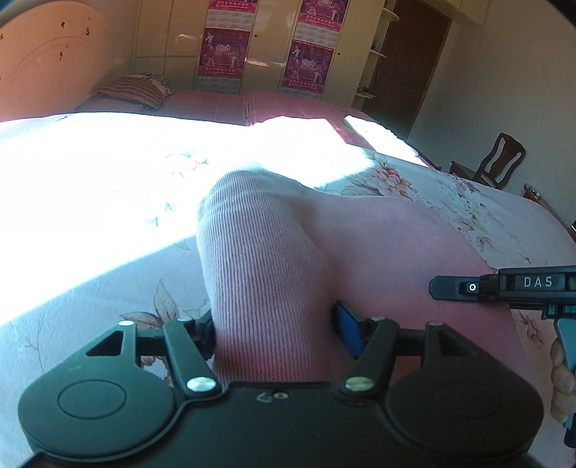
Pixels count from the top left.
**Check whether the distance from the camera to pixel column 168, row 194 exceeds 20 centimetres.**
yes

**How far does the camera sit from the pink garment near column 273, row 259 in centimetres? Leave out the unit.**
13.6

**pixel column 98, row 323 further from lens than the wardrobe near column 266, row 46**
no

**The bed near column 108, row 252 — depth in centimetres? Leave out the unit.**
19.0

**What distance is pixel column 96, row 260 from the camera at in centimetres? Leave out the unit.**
18.2

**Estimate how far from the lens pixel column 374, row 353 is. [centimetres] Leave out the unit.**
7.6

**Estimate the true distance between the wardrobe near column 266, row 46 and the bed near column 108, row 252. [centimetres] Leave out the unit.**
235.2

